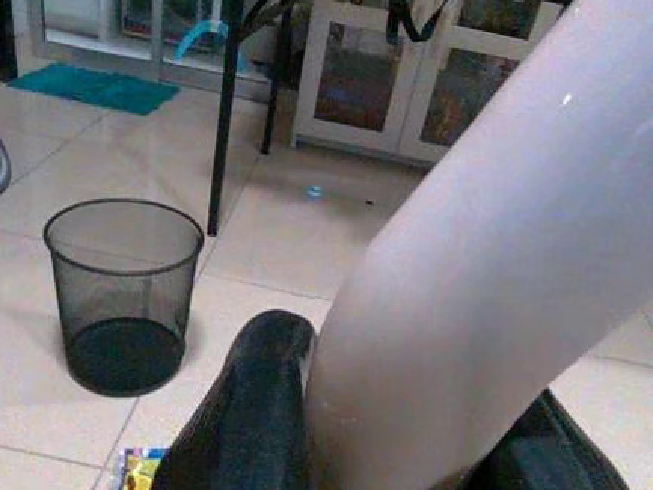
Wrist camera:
- Is it the surface at x=444, y=481 or the surface at x=148, y=264 that's closer to the camera?
- The surface at x=444, y=481
- Any idea how far the surface at x=116, y=335 is from the surface at x=91, y=352?
- 0.054 m
- Could you estimate how far the surface at x=23, y=437 is from the camera?
- 0.811 m
- Estimate how far from the lens the surface at x=427, y=214 is.
- 0.059 m
- distance camera the surface at x=116, y=335
- 0.860 m
